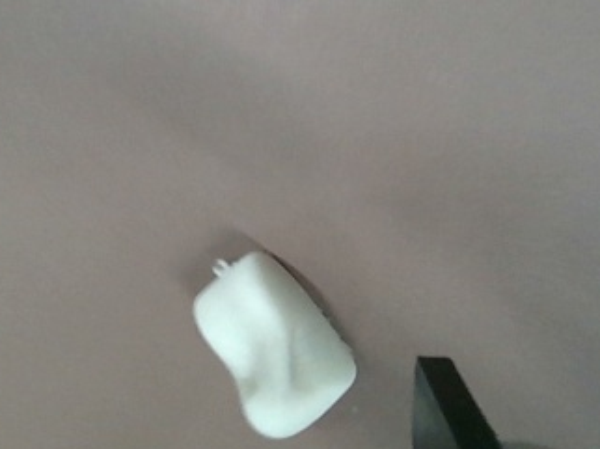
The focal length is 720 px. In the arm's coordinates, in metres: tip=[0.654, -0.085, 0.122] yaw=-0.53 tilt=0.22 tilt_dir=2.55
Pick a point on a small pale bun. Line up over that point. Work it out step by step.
Small pale bun: pixel (274, 353)
Going straight down, the gripper lands at: (285, 262)
Error right in the picture: about 0.000 m
Error up in the picture: about -0.027 m
Picture right, in the arm's axes = (cos(yaw), sin(yaw)) = (cos(-0.53), sin(-0.53)) = (0.863, -0.506)
Picture up, in the arm's axes = (-sin(yaw), cos(yaw)) = (0.506, 0.863)
Move = error right * picture right + error up * picture up = 0.000 * (0.863, -0.506) + (-0.027) * (0.506, 0.863) = (-0.014, -0.023) m
Target = tip + move = (0.654, -0.085) + (-0.014, -0.023) = (0.640, -0.108) m
Distance to move = sqrt((-0.014)^2 + (-0.023)^2) = 0.027 m
Already lined up (within 0.02 m)? 0.027 >= 0.02, so no
